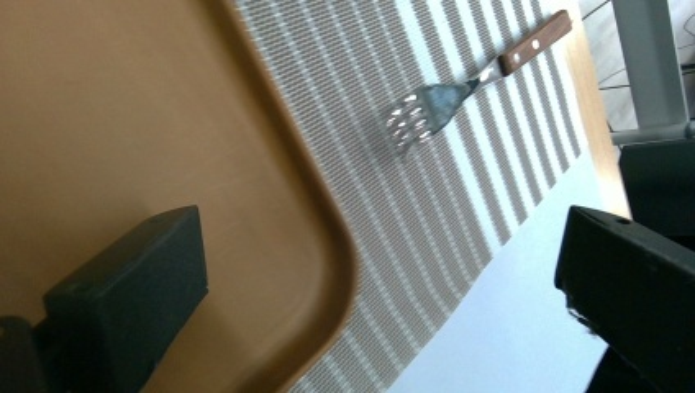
Input: Tell me how far into the scene the wood-handled slotted metal spatula at (458, 89) sits, measured from the camera. (in metres) Answer in a sentence.
Output: Relative to the camera, the wood-handled slotted metal spatula at (458, 89) sits at a depth of 0.184 meters.
Input: How far does pixel (117, 72) lie from the point of view of this shot? (in metres) Tell me briefly.
Output: Pixel (117, 72) has a depth from the camera of 0.103 meters.
Input: How far is the wood-handled slotted metal spatula at (458, 89) located from pixel (17, 27)? (in metres) Answer in a sentence.
Output: The Euclidean distance from the wood-handled slotted metal spatula at (458, 89) to pixel (17, 27) measures 0.170 meters.
Input: Distance of pixel (445, 213) from the lens? (in metres) Tell me briefly.
Output: Pixel (445, 213) lies at roughly 0.186 meters from the camera.
Input: Distance of pixel (243, 89) from camera < 0.3 meters?
Output: yep
Input: Now determine: pixel (154, 244) or pixel (35, 41), which is farther from the camera? Answer in a sentence.
Output: Of pixel (154, 244) and pixel (35, 41), the more distant from the viewpoint is pixel (35, 41).
Input: How far is pixel (289, 161) from me, looking through this camera? (in metres) Answer in a sentence.
Output: By my estimate, pixel (289, 161) is 0.131 meters from the camera.
Input: does pixel (17, 27) exceed 0.2 meters in distance from the camera
Output: nope
